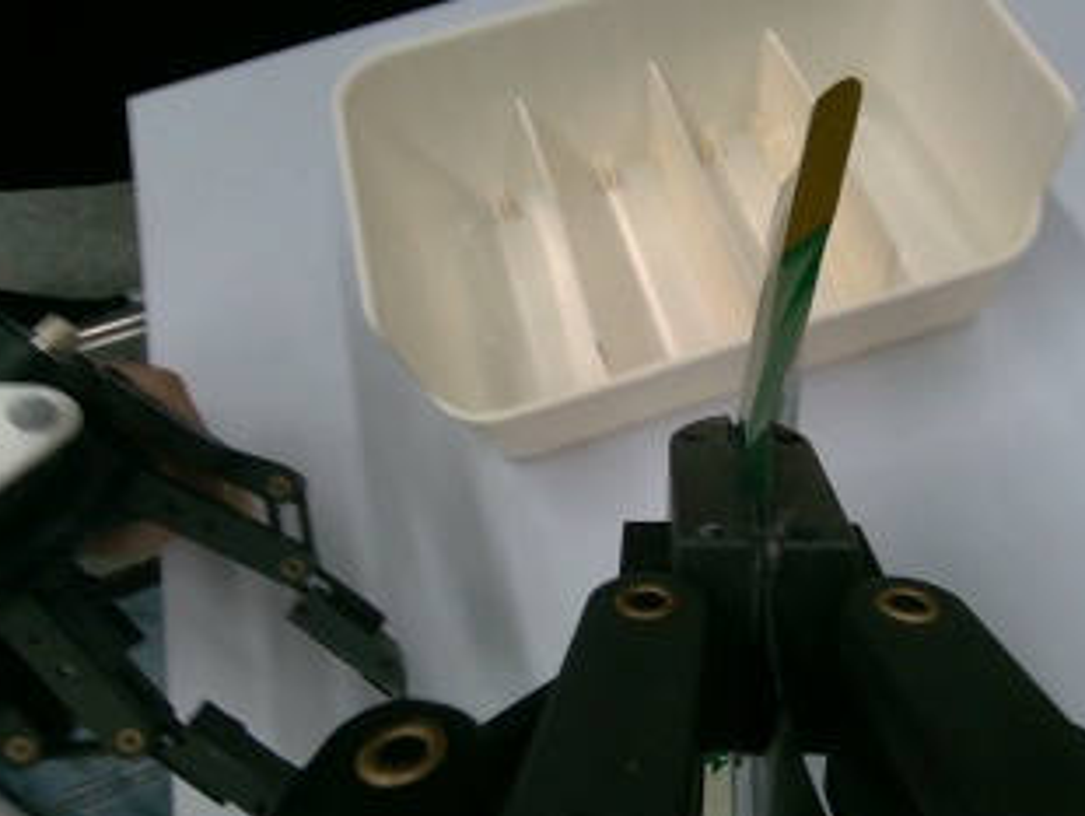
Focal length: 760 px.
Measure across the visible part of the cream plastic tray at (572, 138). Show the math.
True size ≈ 23.5 cm
Edges: (361, 284), (1050, 70)
Size in pixels = √((1050 - 361)² + (284 - 70)²) = 721 px
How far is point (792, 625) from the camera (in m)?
0.08
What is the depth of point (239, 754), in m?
0.20
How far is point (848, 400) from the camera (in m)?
0.30
